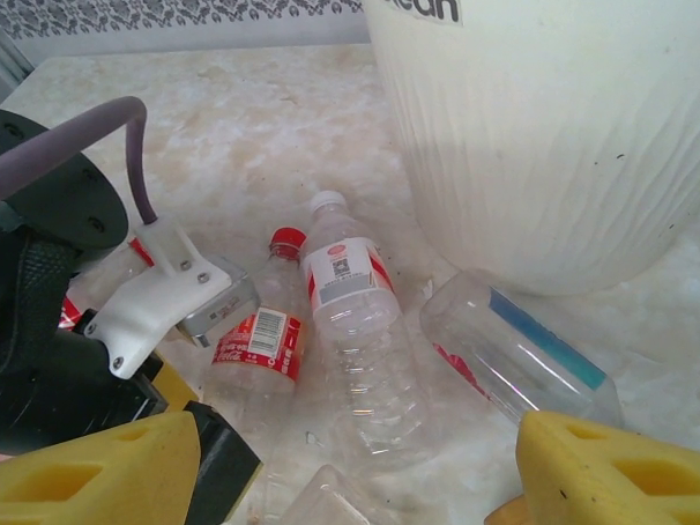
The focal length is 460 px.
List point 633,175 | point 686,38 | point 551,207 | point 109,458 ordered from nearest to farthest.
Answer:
point 109,458, point 686,38, point 633,175, point 551,207

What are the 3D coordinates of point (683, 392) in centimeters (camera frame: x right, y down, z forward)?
(21.6, 8.4, 28.9)

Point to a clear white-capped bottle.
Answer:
(355,326)

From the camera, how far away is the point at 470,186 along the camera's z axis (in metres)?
0.268

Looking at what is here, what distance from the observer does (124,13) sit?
66.0cm

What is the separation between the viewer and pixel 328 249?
34.1 centimetres

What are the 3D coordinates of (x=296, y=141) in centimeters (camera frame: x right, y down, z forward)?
(-6.0, -13.5, 51.0)

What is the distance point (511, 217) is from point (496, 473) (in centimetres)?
16.2

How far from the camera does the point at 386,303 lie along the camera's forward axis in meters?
0.308

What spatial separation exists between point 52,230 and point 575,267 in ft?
0.962

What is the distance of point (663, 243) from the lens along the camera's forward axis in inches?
11.66

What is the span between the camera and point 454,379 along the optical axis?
325 mm

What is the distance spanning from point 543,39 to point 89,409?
9.34 inches

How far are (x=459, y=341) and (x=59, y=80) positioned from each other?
2.488ft

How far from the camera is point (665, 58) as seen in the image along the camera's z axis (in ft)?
0.540

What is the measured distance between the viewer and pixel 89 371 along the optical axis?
0.196 metres

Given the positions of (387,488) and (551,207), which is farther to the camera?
(387,488)

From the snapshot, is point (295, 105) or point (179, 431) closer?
point (179, 431)

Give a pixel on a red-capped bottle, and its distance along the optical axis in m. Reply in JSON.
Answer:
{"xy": [257, 344], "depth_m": 0.313}
